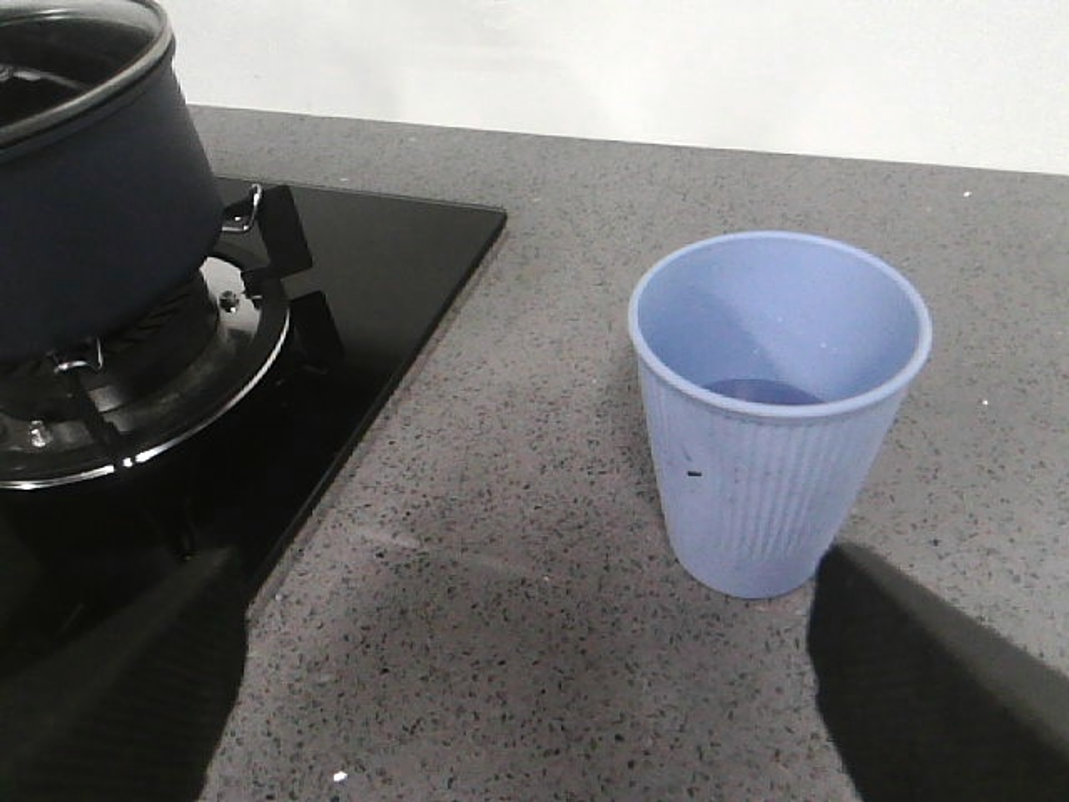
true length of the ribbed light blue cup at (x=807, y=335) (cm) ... 11.5
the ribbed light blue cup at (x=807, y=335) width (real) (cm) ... 7.6
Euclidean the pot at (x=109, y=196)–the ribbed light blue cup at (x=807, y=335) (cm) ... 25.2
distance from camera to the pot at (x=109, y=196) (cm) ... 29.9
